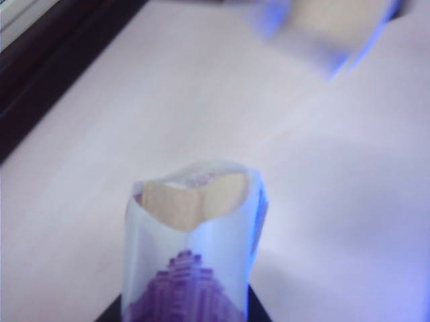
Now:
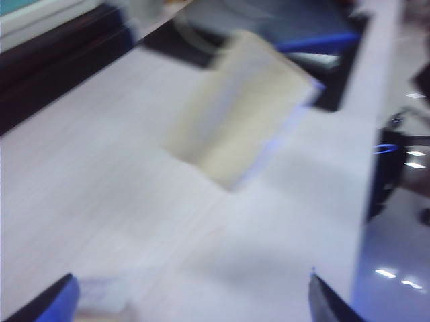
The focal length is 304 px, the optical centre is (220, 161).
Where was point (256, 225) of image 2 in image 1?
[314, 173]
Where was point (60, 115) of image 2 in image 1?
[98, 80]
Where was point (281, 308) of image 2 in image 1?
[349, 266]
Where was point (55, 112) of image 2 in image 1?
[94, 77]
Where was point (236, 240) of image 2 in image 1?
[290, 192]
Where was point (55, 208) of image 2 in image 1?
[104, 176]
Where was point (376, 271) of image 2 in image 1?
out of view
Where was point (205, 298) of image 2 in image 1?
[259, 259]
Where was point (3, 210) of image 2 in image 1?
[60, 183]
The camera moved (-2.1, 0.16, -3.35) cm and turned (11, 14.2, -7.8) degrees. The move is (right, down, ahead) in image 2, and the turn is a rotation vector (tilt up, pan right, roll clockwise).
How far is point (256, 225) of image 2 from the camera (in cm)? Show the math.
In image 1: (314, 173)
Lens distortion: small
With the camera's turn undone = (314, 173) rotated by (-11, -14.2, 7.8) degrees = (231, 238)
Parallax in x = 231 − 256 = -25 px
Pixels from centre = 231 − 220 = 11 px
Depth = (focal length × move right − pixels from centre × move ahead) ÷ parallax = (304 × (-2.1) − 11 × (-3.35)) ÷ (-25) = (-638.4 − (-36.85)) ÷ (-25) = -601.55 ÷ (-25) = 24.1 cm
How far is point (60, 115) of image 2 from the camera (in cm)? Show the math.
In image 1: (98, 80)
Lens distortion: small
With the camera's turn undone = (98, 80) rotated by (-11, -14.2, 7.8) degrees = (16, 111)
Parallax in x = 16 − 60 = -44 px
Pixels from centre = 16 − 220 = -204 px
Depth = (focal length × move right − pixels from centre × move ahead) ÷ parallax = (304 × (-2.1) − (-204) × (-3.35)) ÷ (-44) = (-638.4 − 683.4) ÷ (-44) = -1321.8 ÷ (-44) = 30.0 cm
